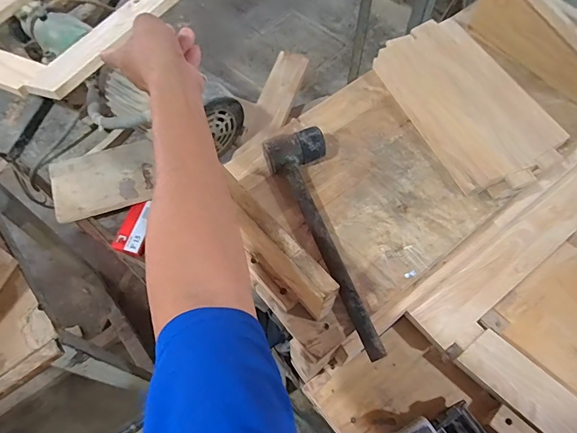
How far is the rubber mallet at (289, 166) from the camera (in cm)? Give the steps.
Endpoints: (305, 128), (373, 362)
Real size ≈ 32.0 cm
Size in pixels = √((373 - 305)² + (362 - 128)²) = 244 px
Focal length ≈ 410 px
Distance from the camera = focal length · real size / size in pixels = 410 · 32.0 / 244 = 53.8 cm
